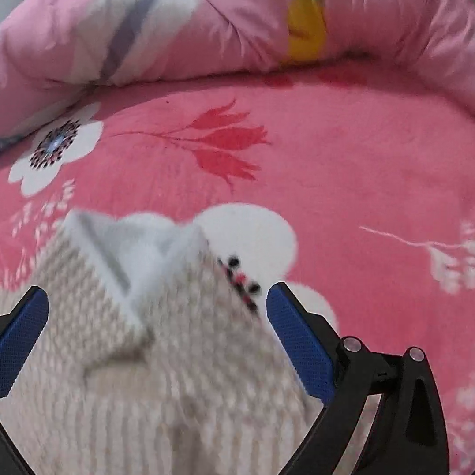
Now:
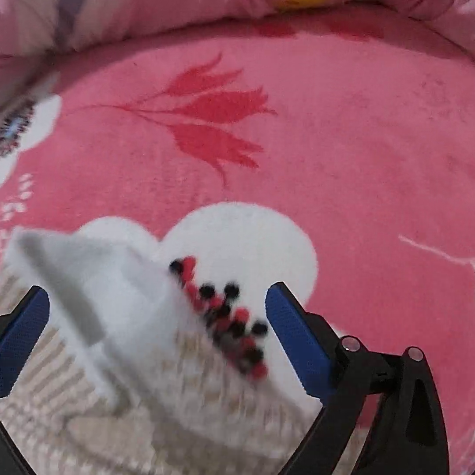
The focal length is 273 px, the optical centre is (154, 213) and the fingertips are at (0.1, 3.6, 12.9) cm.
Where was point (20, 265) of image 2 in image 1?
[74, 232]
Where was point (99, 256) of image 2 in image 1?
[134, 237]
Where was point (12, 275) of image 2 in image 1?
[65, 241]
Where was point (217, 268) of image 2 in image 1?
[223, 246]
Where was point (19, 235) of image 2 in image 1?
[77, 213]
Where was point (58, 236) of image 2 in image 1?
[106, 219]
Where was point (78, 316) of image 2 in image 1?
[117, 269]
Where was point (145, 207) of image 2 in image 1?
[171, 206]
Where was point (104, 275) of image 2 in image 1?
[138, 250]
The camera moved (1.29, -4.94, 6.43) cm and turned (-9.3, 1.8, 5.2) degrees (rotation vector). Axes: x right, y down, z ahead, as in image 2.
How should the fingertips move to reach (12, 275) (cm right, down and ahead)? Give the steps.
In image 1: (65, 241)
Lens distortion: too large to triangulate
Depth ≈ 16.7 cm
Right of the camera ≈ -9.9 cm
Down from the camera ≈ 4.3 cm
Offset = (right, down, depth) − fingertips = (-9.9, 4.3, 16.7) − (0.1, 3.6, 12.9) = (-10.0, 0.7, 3.8) cm
Would the fingertips close on that exact spot? no
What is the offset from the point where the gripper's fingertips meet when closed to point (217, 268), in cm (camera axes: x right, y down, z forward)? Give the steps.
In image 1: (223, 246)
Lens distortion: small
With the camera's turn undone = (223, 246) rotated by (9.3, -1.8, -5.2) degrees = (214, 196)
Disparity in y = 196 − 268 = -72 px
Pixels from centre = 196 − 213 = -17 px
Depth = (focal length × move down − pixels from centre × move ahead) ÷ disparity = (273 × (-4.94) − (-17) × 6.43) ÷ (-72) = (-1348.62 − (-109.31)) ÷ (-72) = -1239.31 ÷ (-72) = 17.2 cm
Right of the camera ≈ 4.1 cm
Down from the camera ≈ 3.6 cm
Offset = (right, down, depth) − fingertips = (4.1, 3.6, 17.2) − (0.1, 3.6, 12.9) = (4.0, 0.0, 4.3) cm
Would the fingertips close on that exact spot? no
